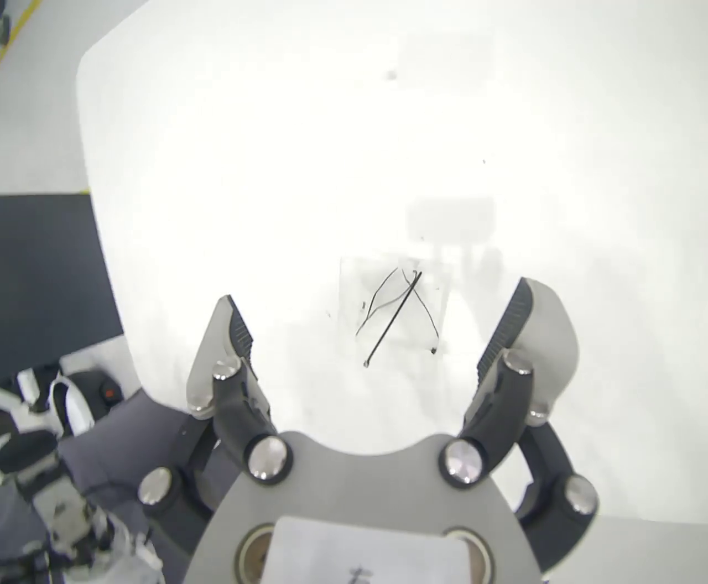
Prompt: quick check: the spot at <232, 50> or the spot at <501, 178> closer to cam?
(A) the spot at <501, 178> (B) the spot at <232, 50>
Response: A

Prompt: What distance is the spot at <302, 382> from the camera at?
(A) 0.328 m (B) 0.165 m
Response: A

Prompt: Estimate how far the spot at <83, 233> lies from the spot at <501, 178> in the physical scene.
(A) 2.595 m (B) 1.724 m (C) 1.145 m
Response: B

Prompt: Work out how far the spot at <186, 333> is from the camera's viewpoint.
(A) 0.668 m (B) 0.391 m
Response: B

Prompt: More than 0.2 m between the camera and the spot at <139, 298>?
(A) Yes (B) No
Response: A

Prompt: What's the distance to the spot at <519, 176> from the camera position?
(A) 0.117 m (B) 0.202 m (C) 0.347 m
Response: B

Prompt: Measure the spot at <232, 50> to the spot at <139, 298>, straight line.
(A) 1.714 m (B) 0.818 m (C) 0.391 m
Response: C

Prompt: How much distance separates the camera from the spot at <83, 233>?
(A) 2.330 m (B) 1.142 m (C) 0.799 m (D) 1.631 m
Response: B

